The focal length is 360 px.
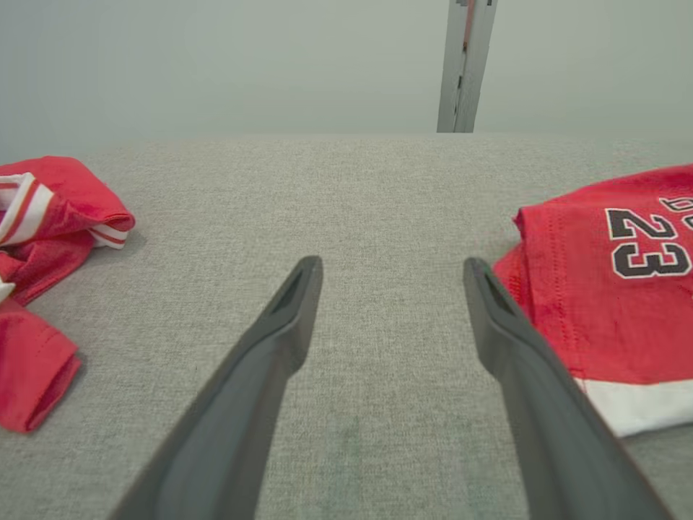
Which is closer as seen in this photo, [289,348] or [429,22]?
[289,348]

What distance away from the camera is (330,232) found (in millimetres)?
243

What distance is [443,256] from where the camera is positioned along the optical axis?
0.720 feet

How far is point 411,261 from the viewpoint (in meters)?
0.22

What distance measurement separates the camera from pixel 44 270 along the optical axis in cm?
22.0

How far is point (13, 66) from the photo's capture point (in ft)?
1.98

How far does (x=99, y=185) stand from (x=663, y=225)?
327 millimetres

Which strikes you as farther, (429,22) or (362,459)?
(429,22)

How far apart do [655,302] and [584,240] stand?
0.138 ft

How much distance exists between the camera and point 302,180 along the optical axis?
297 mm

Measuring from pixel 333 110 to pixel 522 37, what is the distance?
35.0 centimetres

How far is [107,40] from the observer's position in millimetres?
578

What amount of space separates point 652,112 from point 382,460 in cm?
84.3

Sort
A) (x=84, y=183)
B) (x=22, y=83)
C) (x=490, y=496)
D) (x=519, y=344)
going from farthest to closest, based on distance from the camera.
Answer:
(x=22, y=83) > (x=84, y=183) > (x=490, y=496) > (x=519, y=344)

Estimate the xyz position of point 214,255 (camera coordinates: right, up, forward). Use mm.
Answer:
(-84, 3, 234)

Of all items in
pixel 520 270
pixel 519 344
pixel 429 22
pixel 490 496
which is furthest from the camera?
pixel 429 22

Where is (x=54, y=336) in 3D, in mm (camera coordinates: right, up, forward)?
(-139, -36, 177)

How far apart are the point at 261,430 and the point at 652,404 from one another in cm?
17.0

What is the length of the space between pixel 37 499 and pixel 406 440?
0.15 metres

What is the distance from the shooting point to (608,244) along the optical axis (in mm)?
156

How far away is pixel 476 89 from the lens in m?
0.61

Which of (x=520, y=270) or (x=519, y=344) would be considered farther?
(x=520, y=270)

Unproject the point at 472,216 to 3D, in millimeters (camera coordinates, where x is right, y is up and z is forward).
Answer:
(92, 32, 248)
